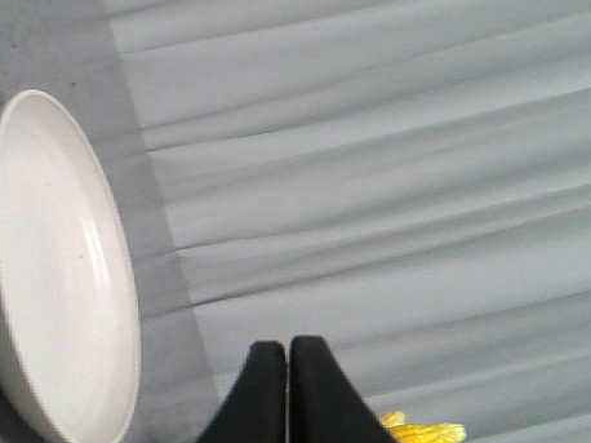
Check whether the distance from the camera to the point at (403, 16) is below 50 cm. No.
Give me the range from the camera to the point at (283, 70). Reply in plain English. The depth of the point at (283, 70) is 75.5 cm.
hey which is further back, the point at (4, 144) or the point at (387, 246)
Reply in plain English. As for the point at (4, 144) and the point at (387, 246), the farther away is the point at (387, 246).
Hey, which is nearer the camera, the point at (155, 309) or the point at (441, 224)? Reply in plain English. Of the point at (155, 309) and the point at (441, 224), the shallower in depth is the point at (155, 309).
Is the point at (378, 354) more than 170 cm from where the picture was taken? No.
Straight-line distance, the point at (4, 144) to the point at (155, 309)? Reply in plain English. The direct distance between the point at (4, 144) and the point at (155, 309) works out to 33.1 cm.
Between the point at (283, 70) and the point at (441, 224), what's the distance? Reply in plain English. Straight-line distance, the point at (283, 70) to the point at (441, 224): 29.6 cm.
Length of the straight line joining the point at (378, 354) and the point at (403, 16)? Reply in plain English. Taking depth into account, the point at (378, 354) and the point at (403, 16) are 46.3 cm apart.
